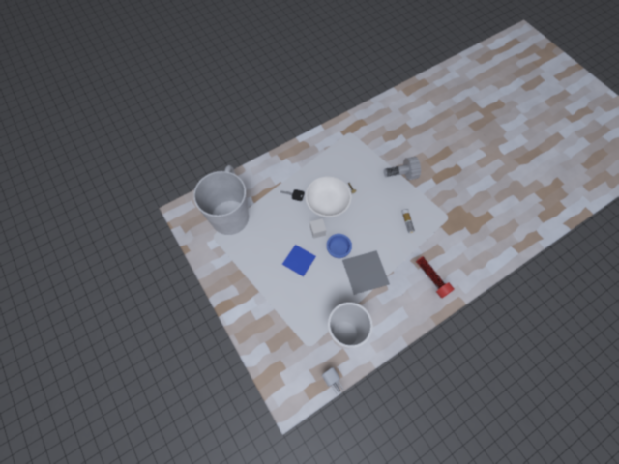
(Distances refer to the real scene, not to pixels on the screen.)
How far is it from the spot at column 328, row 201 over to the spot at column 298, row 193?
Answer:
Approx. 66 millimetres
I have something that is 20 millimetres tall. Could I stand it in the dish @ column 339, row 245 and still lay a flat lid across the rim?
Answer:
No
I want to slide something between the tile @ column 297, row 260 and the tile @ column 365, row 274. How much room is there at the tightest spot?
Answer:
Approx. 51 millimetres
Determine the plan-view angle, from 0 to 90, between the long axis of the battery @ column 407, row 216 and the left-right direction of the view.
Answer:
Approx. 80°
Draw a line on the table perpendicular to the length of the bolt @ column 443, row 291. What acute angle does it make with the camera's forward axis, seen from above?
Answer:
Approx. 57°
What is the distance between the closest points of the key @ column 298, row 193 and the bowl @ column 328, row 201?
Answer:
Approx. 14 millimetres
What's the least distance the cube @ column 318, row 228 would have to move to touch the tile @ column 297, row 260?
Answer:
Approx. 30 millimetres
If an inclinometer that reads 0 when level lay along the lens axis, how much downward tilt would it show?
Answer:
Approx. 66°
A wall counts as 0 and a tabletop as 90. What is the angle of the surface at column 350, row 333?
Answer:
Approx. 89°
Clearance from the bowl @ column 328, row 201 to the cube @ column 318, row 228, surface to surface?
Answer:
Approx. 7 millimetres
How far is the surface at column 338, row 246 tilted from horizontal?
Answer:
Approx. 0°
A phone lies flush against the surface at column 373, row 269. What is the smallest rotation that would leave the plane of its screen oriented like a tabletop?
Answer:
Approx. 0°
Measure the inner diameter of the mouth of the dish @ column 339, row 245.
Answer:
Approx. 42 millimetres
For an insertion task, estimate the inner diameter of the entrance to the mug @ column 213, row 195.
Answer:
Approx. 90 millimetres
